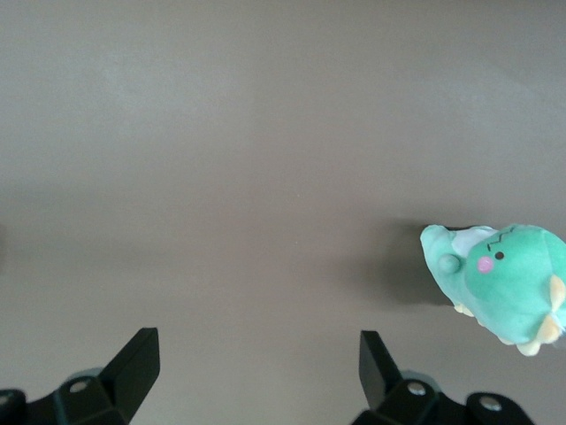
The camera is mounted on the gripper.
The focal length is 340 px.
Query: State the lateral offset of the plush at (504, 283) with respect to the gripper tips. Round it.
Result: 0.23 metres right
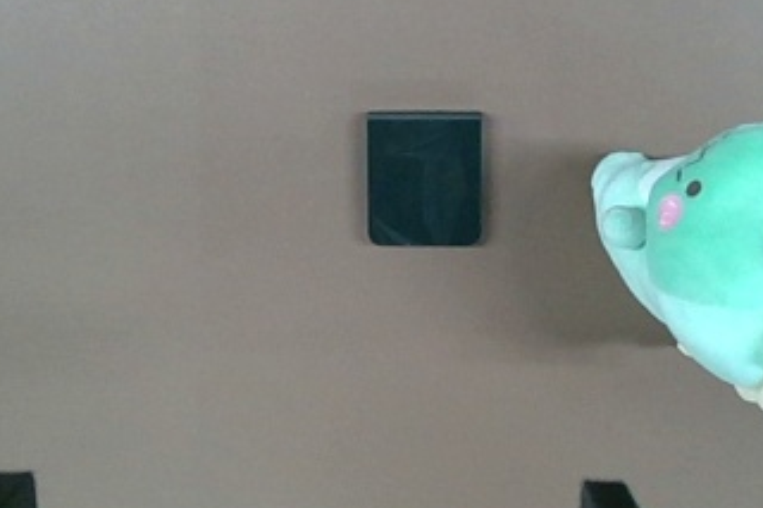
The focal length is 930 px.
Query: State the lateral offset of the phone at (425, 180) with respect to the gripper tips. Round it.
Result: 0.04 metres right
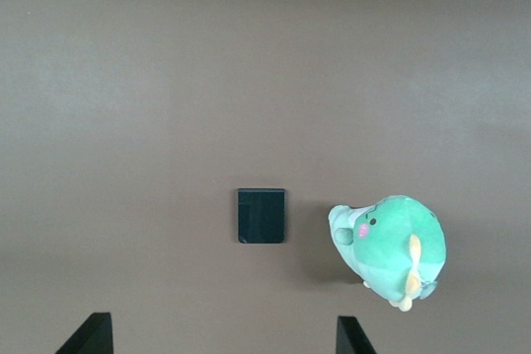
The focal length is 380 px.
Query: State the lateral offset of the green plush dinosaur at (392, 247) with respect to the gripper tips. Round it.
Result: 0.17 metres right
